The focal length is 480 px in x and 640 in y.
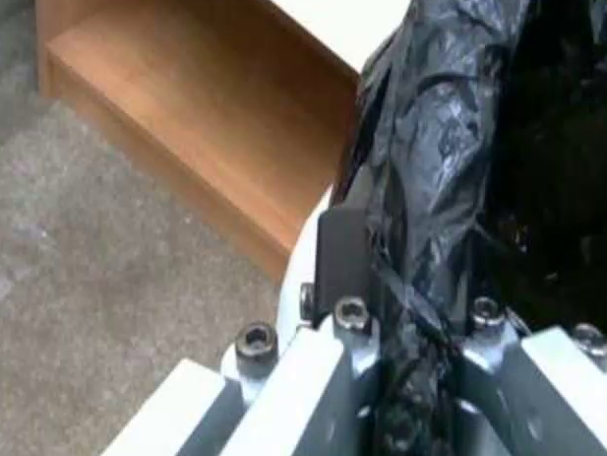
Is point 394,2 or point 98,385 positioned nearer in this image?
point 394,2

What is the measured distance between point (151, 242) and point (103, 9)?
248 mm

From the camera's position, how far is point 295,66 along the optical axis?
0.73 metres

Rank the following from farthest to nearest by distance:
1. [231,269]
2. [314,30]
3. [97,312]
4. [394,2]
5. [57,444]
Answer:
[231,269] → [97,312] → [57,444] → [314,30] → [394,2]

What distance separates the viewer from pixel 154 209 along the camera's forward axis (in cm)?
61.7

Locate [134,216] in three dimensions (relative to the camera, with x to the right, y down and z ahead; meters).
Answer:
(-0.205, -0.012, 0.604)

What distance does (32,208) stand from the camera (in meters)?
0.57

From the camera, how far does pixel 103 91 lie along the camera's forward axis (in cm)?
59.0

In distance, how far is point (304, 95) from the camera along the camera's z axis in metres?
0.71

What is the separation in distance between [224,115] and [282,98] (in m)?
0.09

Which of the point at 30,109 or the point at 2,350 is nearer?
the point at 2,350

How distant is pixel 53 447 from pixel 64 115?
0.32 meters

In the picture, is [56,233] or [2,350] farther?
[56,233]

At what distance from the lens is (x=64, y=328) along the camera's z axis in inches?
20.38

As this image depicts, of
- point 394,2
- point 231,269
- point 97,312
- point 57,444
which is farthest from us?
point 231,269

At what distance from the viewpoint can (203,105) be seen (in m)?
0.63

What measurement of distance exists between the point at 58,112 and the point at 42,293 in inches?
7.93

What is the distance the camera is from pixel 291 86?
0.70 meters

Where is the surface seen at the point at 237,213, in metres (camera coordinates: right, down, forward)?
(-0.077, -0.014, 0.579)

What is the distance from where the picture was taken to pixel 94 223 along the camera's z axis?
0.58 m

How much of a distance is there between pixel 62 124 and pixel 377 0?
446mm

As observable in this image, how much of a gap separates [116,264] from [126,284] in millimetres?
22

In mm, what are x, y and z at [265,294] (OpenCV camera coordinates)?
(-47, 62, 611)
